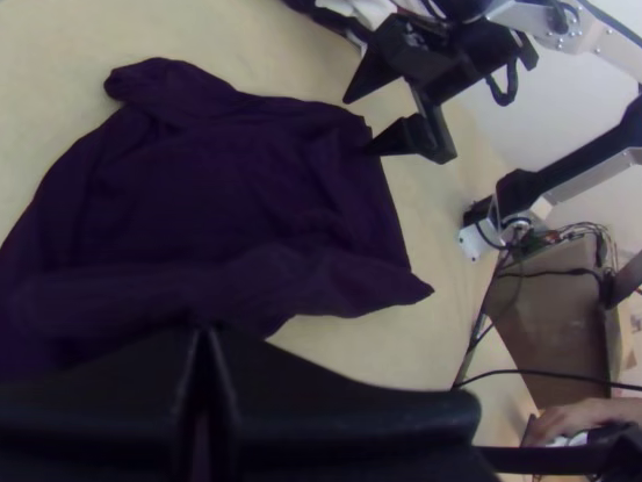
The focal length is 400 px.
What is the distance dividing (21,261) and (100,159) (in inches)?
4.71

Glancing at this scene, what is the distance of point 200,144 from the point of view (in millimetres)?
366

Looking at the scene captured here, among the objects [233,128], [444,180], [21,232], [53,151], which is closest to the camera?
[21,232]

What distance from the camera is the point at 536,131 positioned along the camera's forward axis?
0.831 m

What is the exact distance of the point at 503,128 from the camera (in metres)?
0.846

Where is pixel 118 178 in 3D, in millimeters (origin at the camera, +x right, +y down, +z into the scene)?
(-175, -56, 316)

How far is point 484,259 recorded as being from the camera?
637mm

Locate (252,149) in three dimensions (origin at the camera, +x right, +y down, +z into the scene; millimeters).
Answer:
(-68, -94, 400)

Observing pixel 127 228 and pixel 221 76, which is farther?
pixel 221 76

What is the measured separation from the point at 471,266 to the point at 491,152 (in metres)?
0.299

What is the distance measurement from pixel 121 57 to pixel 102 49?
25 mm

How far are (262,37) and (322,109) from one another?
0.462 ft

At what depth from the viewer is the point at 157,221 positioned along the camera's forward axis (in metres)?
0.328

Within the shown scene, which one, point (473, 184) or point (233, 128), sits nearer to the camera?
point (233, 128)

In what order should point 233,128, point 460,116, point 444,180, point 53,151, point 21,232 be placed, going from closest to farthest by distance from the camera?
point 21,232
point 53,151
point 233,128
point 444,180
point 460,116

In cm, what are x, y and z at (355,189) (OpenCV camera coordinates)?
(4.2, -5.8, 46.5)

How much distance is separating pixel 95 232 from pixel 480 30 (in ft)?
1.218

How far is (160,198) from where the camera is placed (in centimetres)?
33.5

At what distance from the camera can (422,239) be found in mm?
551

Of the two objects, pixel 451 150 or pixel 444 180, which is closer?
pixel 451 150

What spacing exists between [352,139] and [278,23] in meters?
0.222

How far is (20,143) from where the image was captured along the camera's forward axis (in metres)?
0.286

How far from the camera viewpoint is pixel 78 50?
34.4cm
